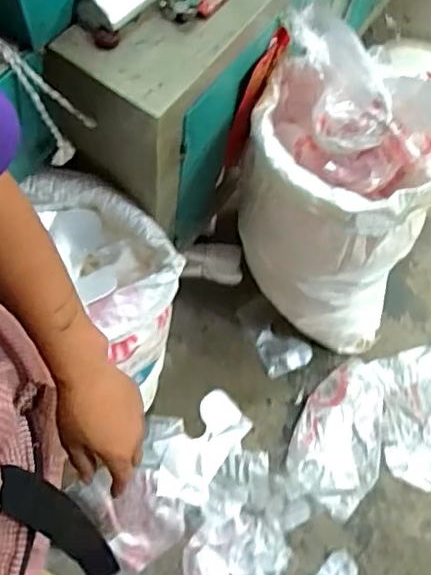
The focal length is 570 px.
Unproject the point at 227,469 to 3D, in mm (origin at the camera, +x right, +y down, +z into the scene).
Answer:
(24, 361, 1222)

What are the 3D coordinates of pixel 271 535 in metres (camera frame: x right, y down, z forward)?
(0.109, 0.477, 1.198)

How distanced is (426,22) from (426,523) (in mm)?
1320

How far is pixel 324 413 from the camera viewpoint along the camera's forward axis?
1.278 metres

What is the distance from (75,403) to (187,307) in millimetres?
857

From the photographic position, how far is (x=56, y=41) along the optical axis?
0.632 metres

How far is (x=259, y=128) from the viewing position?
2.679 feet

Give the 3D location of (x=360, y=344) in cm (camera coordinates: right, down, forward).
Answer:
(32.3, 11.9, 130.0)

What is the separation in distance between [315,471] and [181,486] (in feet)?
0.898

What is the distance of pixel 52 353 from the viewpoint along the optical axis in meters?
0.454

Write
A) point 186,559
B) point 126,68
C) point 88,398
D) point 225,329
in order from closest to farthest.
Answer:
point 88,398, point 126,68, point 186,559, point 225,329

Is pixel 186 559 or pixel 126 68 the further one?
pixel 186 559

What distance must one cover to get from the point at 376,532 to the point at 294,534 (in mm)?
169

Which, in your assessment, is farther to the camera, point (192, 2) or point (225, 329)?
point (225, 329)

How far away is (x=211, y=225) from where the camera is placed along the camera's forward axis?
1.271 m

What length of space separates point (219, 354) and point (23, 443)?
2.868 ft

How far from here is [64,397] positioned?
0.470 metres

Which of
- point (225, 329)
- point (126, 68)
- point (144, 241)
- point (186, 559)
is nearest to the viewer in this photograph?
point (126, 68)

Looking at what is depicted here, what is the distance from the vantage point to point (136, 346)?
34.44 inches

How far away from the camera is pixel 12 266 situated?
41.8 centimetres

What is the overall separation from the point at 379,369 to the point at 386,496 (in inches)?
10.00

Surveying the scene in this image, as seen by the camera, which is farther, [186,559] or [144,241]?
[186,559]

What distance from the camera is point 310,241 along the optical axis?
88.9 cm
